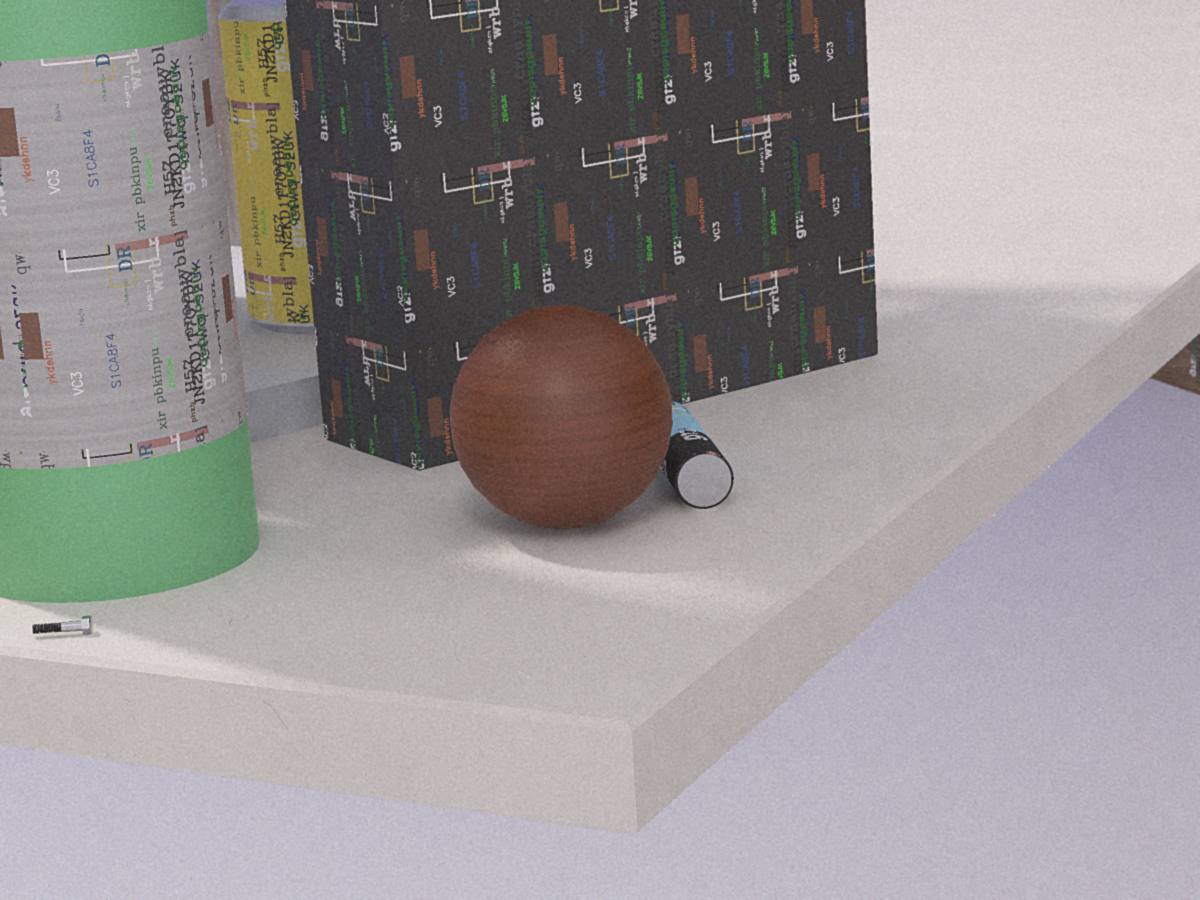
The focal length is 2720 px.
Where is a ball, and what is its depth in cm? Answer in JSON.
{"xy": [561, 417], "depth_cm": 78.0}
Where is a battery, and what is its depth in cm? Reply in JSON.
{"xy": [695, 463], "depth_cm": 82.4}
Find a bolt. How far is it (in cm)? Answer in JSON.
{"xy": [65, 626], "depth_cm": 74.8}
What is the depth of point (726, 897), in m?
2.576
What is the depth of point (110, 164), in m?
0.748
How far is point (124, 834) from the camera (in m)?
2.815
